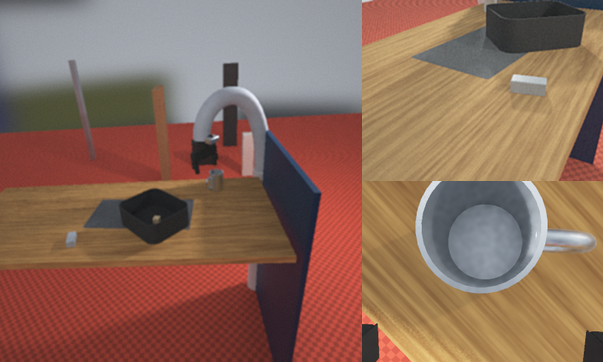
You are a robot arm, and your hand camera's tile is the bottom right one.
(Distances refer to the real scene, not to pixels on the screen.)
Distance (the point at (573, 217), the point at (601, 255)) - 1.5 inches
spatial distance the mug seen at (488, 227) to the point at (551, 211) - 2.1 inches
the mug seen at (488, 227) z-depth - 9.0 inches
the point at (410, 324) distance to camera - 9.3 inches
